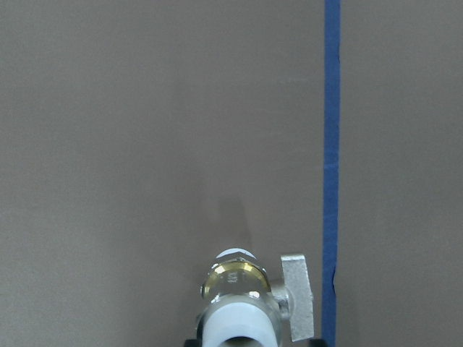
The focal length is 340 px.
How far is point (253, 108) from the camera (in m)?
0.220
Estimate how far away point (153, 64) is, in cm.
21.7
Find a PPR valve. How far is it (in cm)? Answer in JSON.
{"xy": [248, 307], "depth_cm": 14.9}
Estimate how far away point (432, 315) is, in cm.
23.8
